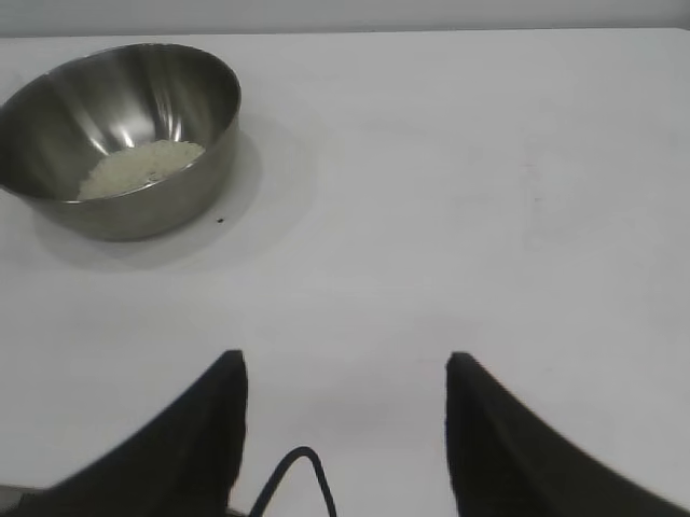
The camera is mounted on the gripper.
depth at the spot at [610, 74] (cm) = 54.4
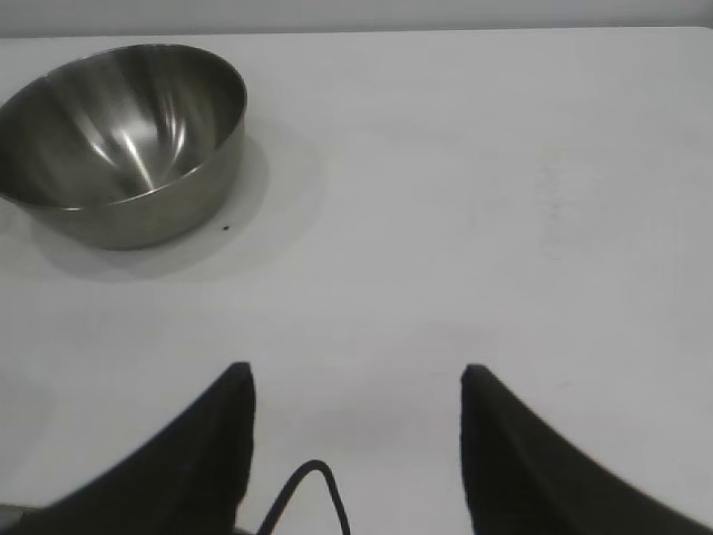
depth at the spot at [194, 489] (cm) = 8.0
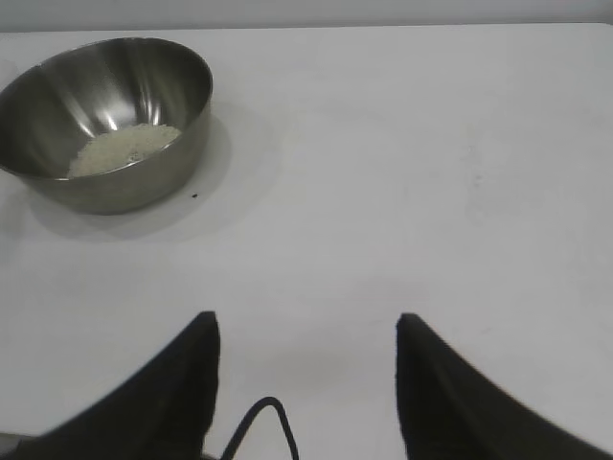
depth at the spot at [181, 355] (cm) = 9.7
